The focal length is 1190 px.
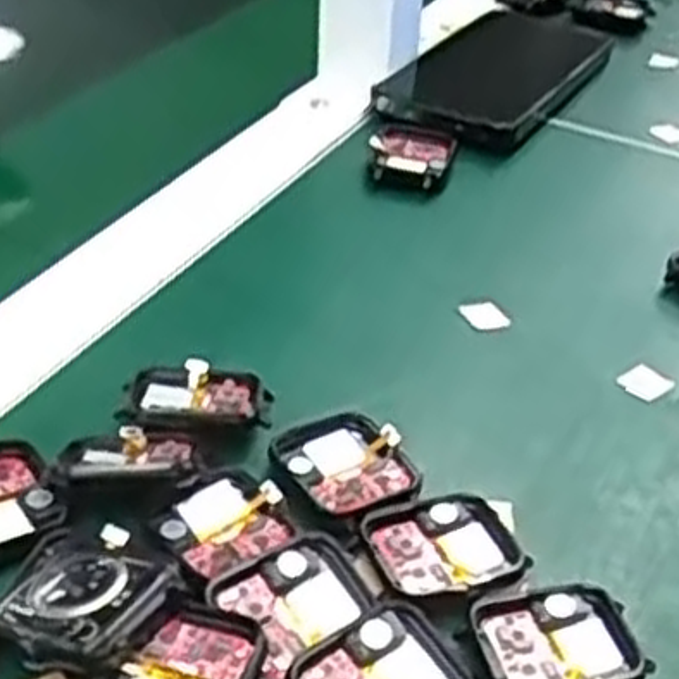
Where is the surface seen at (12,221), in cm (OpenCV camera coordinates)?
(-34.0, -12.2, 127.4)

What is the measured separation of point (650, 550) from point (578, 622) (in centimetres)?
4.9

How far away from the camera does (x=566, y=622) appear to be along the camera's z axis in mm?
324

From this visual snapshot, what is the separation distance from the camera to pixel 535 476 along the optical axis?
39.2 centimetres

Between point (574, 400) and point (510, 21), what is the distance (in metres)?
0.364

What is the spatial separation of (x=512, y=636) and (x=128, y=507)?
0.116m

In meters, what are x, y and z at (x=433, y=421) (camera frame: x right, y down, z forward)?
(0.033, 0.028, 0.411)

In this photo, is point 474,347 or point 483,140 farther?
point 483,140

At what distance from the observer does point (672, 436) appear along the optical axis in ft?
1.336

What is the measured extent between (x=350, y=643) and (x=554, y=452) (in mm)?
126

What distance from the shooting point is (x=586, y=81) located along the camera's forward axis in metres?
0.668

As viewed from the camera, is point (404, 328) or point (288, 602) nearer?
point (288, 602)

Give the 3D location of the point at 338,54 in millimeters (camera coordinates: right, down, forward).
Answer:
(0, -142, 611)

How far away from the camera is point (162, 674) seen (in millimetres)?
291

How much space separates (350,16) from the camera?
0.605 metres

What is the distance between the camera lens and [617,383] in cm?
42.8

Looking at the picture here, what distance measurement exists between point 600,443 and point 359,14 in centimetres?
28.8

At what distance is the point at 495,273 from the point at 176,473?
185 mm

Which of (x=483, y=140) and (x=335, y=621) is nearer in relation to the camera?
(x=335, y=621)

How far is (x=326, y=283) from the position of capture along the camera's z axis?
18.48 inches

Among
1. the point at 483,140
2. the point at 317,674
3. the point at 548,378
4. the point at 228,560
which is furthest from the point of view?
the point at 483,140

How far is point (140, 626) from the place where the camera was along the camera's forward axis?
0.981 feet

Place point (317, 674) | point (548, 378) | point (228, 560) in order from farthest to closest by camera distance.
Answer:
1. point (548, 378)
2. point (228, 560)
3. point (317, 674)
